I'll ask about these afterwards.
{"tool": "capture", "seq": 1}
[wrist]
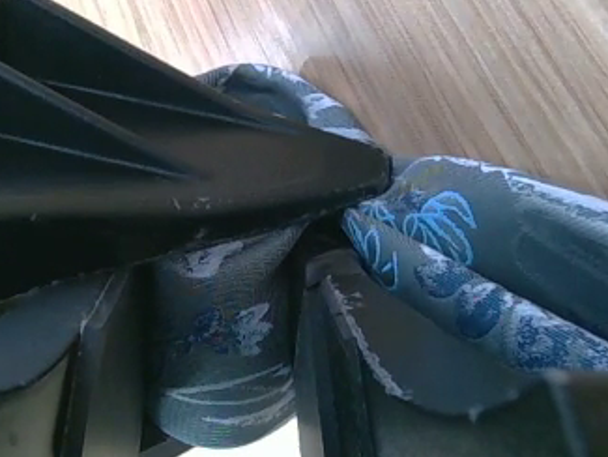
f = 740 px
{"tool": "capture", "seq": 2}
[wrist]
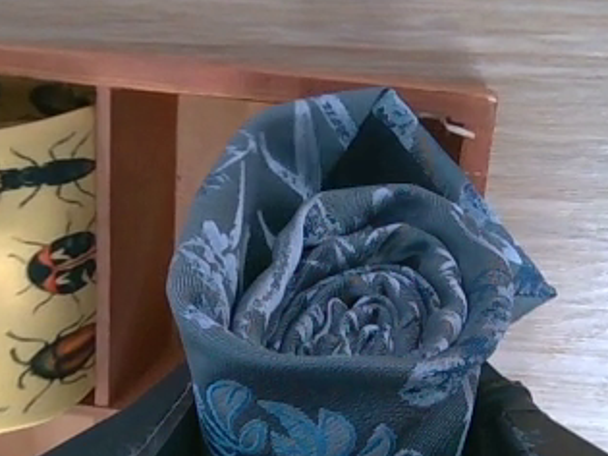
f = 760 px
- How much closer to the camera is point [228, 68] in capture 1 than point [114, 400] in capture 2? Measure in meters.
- 0.025 m
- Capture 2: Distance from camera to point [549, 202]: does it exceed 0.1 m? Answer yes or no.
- yes
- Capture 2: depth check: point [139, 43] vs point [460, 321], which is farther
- point [139, 43]
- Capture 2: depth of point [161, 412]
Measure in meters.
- 0.105 m
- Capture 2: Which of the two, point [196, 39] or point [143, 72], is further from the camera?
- point [196, 39]
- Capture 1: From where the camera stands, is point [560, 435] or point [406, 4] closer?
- point [560, 435]
